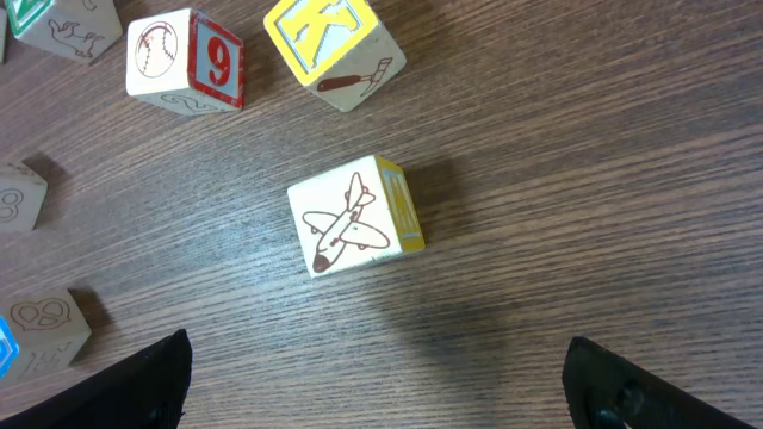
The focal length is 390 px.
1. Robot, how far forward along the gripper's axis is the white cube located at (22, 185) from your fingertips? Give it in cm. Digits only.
11.2
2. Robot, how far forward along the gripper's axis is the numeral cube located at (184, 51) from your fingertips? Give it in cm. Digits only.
7.7
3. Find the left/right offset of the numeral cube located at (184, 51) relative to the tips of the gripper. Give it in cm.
7.0 left
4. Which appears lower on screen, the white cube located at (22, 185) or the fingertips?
the fingertips
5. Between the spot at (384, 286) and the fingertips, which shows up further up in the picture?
the spot at (384, 286)
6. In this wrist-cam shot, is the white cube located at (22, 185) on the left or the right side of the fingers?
left
